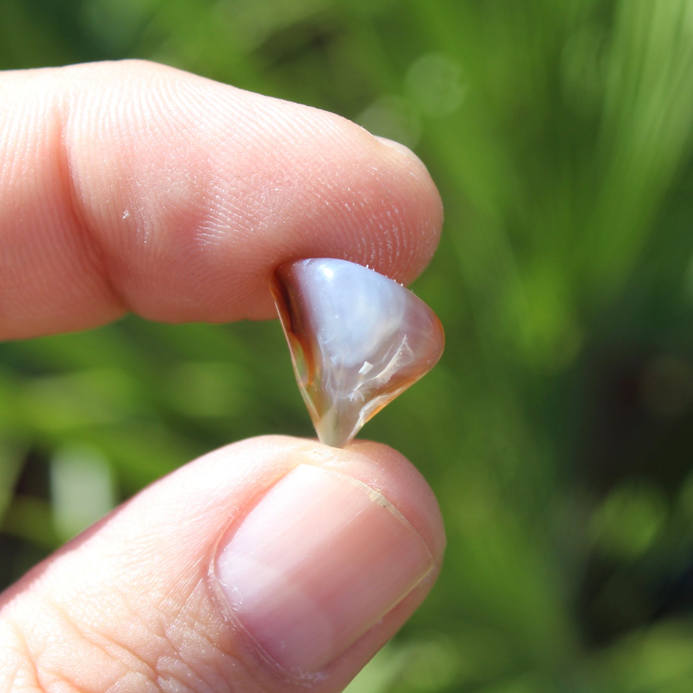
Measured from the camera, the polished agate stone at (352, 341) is 8cm away.
